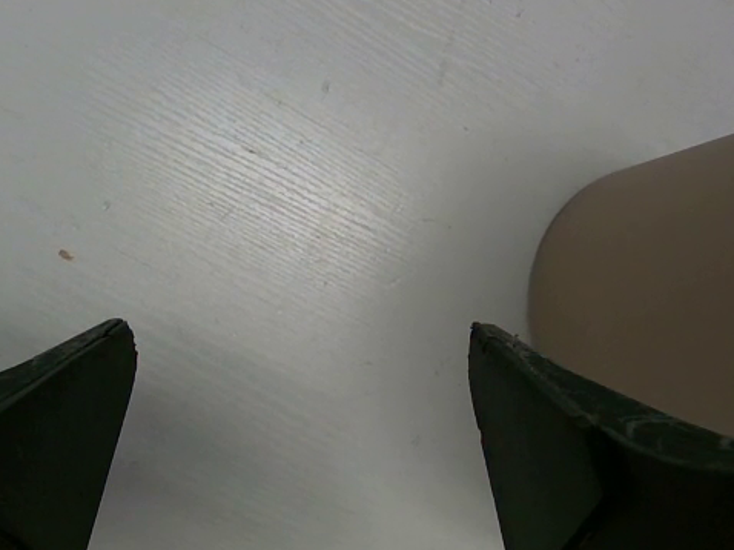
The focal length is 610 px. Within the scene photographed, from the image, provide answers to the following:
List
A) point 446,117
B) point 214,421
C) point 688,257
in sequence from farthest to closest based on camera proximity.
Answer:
1. point 446,117
2. point 214,421
3. point 688,257

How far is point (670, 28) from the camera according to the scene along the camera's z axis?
1.205ft

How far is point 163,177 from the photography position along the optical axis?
28.4 centimetres

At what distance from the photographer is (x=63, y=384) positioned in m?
0.11

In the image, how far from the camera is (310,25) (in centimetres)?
30.4

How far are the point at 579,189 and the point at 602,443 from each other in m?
0.29

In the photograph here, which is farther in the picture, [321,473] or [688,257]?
[321,473]

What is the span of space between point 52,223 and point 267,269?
0.10 metres

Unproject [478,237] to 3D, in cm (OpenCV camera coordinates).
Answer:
(6.0, -2.0, 33.1)

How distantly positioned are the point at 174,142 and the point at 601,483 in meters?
0.26

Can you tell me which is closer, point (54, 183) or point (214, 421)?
point (54, 183)

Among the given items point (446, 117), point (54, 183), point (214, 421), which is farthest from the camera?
point (446, 117)

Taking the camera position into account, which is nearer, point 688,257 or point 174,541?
point 688,257

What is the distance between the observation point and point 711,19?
1.235 feet

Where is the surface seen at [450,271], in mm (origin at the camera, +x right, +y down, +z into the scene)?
(44, -2, 327)

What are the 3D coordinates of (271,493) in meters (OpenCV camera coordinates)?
(-0.048, 0.110, 0.300)

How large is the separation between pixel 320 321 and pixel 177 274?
2.94 inches

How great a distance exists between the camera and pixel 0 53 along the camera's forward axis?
262mm

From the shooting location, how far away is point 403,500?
320mm

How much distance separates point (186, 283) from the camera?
28.7 centimetres

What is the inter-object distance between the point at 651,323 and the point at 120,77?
25.8 cm

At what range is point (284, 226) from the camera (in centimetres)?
30.1

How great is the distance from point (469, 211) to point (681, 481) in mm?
273
